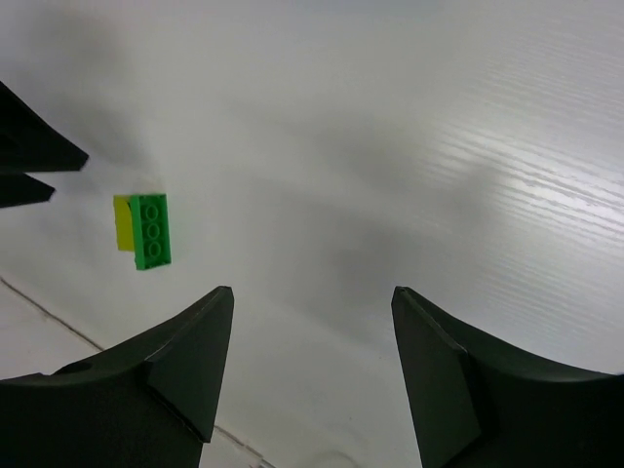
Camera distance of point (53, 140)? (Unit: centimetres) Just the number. 24.7
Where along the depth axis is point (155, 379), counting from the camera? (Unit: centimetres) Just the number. 7.7
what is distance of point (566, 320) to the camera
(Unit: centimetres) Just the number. 23.4
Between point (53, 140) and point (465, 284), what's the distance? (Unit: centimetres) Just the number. 28.6
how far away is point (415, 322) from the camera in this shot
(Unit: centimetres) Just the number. 11.5
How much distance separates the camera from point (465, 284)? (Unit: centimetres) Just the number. 25.3
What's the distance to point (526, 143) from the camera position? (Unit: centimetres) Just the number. 22.9
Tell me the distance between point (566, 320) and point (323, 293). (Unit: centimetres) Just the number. 16.1
